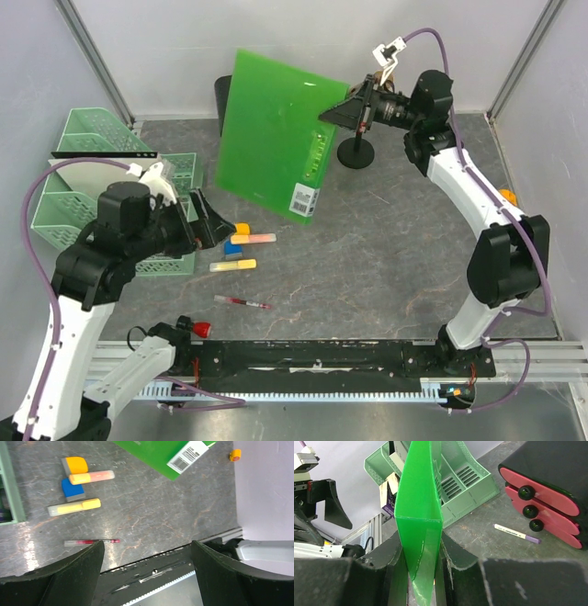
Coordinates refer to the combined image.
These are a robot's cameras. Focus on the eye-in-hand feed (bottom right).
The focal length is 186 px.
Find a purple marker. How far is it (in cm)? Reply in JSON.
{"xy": [516, 533], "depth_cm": 47.5}
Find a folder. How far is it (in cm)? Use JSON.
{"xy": [419, 495], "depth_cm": 8.3}
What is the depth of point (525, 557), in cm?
43.5
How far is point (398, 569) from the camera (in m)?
0.071
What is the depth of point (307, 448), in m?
0.363
